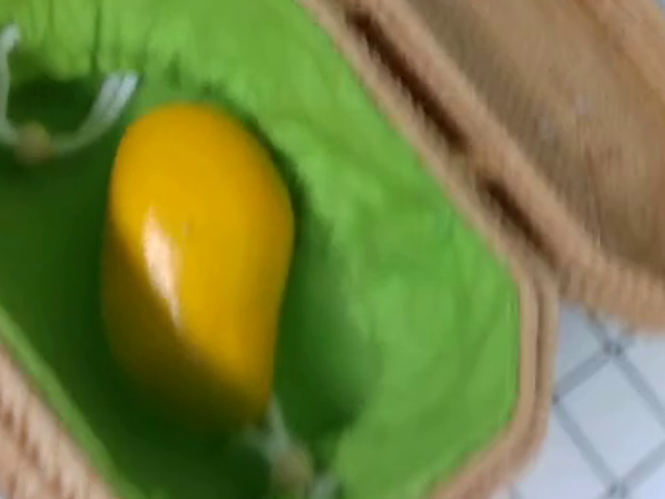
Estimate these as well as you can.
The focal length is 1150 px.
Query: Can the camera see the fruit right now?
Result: Yes.
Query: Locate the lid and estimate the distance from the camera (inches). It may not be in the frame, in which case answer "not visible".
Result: <520, 41>, 21.7 in
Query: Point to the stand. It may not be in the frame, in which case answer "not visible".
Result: not visible
